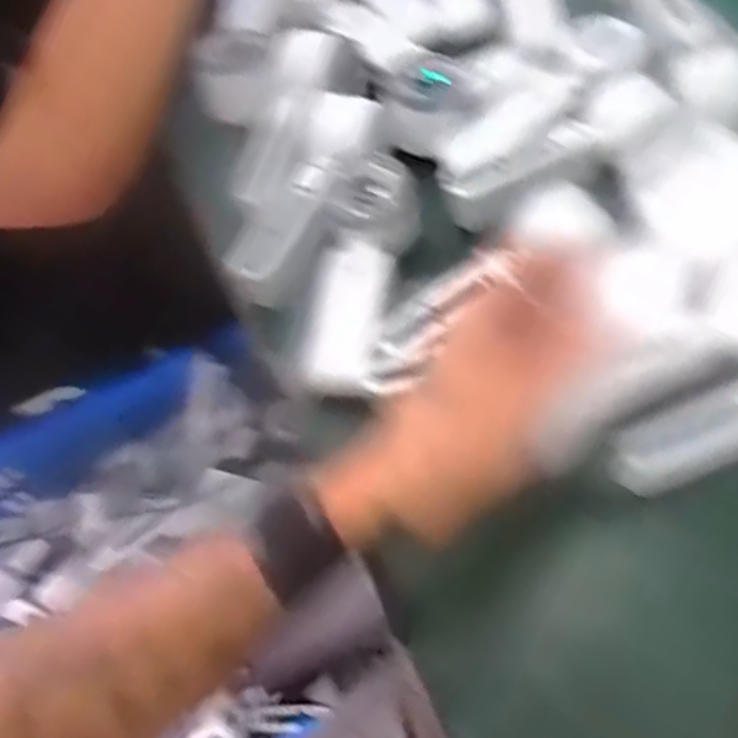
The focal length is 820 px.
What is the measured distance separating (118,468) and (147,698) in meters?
0.581

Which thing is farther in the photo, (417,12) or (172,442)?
(172,442)

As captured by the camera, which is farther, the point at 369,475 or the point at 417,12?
the point at 417,12

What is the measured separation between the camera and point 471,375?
36.3 cm

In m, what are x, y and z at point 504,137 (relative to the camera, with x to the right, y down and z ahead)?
(0.100, -0.168, 0.589)

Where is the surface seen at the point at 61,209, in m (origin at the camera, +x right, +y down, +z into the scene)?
(-0.240, -0.125, 0.671)

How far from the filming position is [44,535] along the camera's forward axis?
882 mm

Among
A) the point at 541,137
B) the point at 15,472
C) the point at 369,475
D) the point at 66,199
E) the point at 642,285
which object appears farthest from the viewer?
the point at 15,472

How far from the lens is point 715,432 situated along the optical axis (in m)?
0.431

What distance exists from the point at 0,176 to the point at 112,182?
0.120m

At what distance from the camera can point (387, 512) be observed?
1.157ft

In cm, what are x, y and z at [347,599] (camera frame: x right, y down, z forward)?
(-0.8, 9.2, 33.0)

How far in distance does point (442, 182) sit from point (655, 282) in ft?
0.514

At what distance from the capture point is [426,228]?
54.3 cm

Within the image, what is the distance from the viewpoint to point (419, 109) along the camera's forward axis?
59.1cm

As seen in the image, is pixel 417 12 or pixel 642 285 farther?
pixel 417 12

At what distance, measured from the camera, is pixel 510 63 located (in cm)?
59.3

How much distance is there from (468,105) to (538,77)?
5.4cm

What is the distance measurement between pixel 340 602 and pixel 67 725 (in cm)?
12.8

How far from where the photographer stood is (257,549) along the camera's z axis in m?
0.354

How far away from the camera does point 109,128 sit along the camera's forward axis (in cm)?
65.0

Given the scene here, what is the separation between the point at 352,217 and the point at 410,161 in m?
0.063

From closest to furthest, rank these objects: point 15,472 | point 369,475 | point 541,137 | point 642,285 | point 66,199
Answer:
point 369,475, point 642,285, point 541,137, point 66,199, point 15,472
